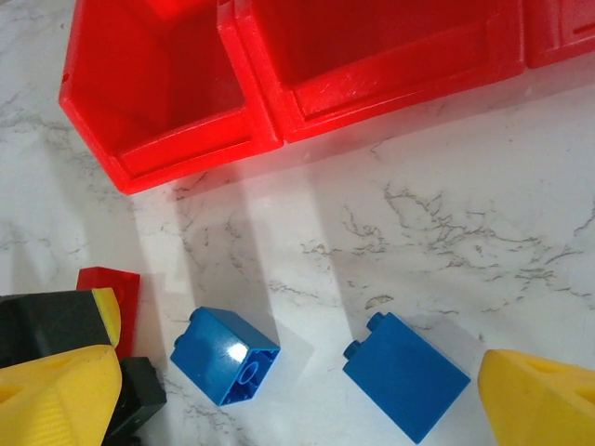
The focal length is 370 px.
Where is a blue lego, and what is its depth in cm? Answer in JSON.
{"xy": [400, 371], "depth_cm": 14.3}
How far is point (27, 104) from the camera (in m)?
0.389
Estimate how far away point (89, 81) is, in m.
0.230
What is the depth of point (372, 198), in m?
0.203
